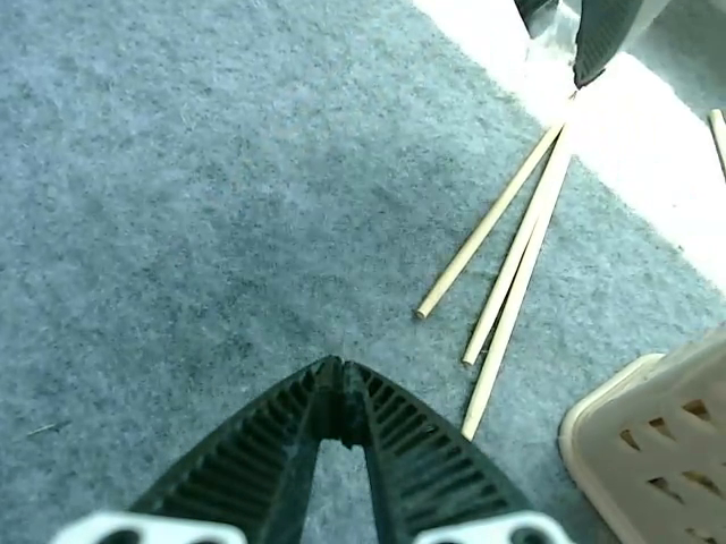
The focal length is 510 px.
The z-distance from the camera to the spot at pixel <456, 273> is 8 inches.
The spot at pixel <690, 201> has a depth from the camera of 10 inches.
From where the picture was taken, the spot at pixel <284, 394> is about 4 inches away.
